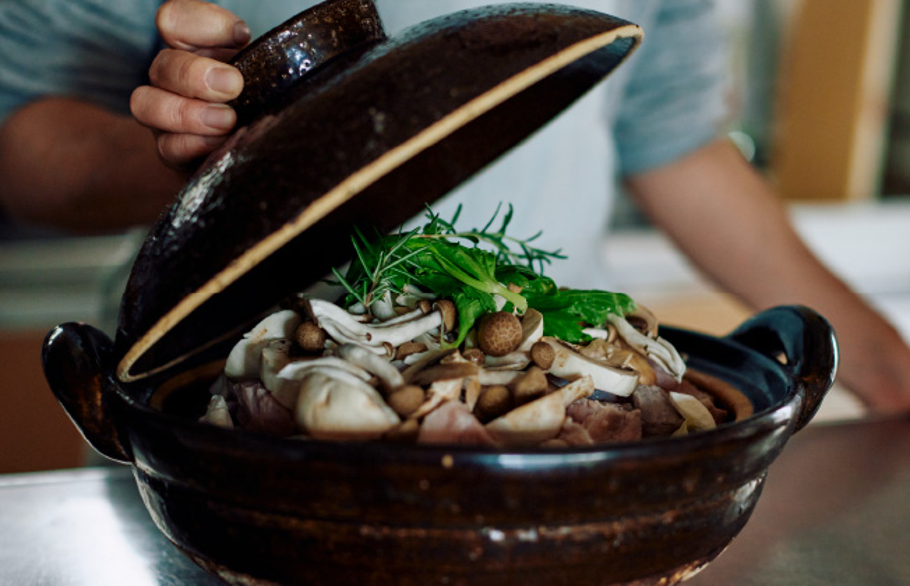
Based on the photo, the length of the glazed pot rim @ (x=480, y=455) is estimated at 9.6in.
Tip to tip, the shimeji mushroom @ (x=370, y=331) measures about 2.3in.
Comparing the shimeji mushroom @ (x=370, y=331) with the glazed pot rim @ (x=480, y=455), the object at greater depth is the shimeji mushroom.
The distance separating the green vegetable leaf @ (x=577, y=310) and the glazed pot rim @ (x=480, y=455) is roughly 6.5in.
